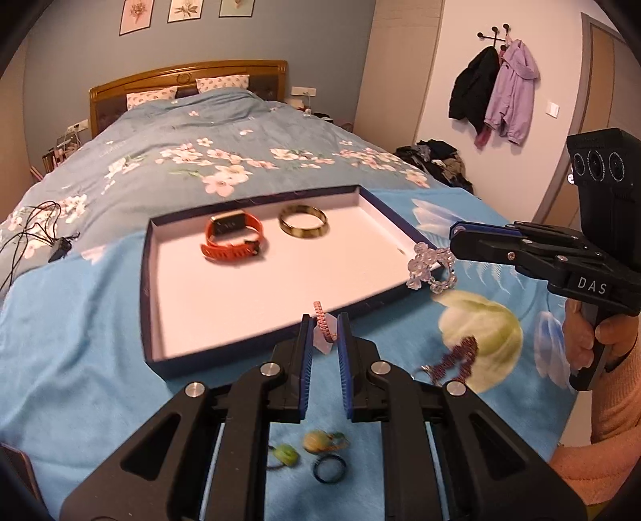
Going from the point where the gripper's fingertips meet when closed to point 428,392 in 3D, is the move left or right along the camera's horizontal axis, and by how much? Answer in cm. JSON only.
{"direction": "right", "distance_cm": 3.6}

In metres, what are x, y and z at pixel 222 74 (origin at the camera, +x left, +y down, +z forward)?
(0.834, -1.515, 1.483)

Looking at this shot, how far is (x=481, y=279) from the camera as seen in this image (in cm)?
28.3

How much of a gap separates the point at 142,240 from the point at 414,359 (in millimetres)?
329

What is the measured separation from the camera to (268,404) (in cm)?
6.7

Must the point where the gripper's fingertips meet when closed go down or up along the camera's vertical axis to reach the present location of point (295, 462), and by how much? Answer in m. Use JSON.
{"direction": "down", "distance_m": 0.096}

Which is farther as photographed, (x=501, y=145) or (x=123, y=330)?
(x=501, y=145)

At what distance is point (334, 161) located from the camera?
31.08 inches

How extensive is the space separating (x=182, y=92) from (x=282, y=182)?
1.760 m

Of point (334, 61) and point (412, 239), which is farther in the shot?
point (334, 61)

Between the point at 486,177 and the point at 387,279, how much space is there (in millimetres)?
1637

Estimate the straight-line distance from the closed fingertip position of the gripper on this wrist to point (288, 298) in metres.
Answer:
0.097

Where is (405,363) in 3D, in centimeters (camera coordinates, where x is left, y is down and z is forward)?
(-6.9, 8.8, 18.6)

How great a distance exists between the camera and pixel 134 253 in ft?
0.748

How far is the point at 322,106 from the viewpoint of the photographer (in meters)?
2.219

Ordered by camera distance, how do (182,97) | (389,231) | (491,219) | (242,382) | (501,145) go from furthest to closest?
(182,97) > (501,145) > (491,219) > (389,231) > (242,382)

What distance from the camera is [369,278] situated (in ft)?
0.844

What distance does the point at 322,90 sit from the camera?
6.836ft

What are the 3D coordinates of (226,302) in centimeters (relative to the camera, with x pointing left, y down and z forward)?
(8.7, 4.0, 20.7)

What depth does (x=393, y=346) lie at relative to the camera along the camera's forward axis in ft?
0.651

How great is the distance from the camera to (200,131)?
0.876 metres

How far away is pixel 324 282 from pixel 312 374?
0.316 ft

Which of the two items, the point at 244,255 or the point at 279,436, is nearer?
the point at 279,436

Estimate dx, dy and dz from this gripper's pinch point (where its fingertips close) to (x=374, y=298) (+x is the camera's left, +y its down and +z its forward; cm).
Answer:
(-4.3, -0.2, 7.1)

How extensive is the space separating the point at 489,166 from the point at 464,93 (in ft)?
1.754

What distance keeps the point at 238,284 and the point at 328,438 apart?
0.518 ft

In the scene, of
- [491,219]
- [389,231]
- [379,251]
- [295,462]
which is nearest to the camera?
[295,462]
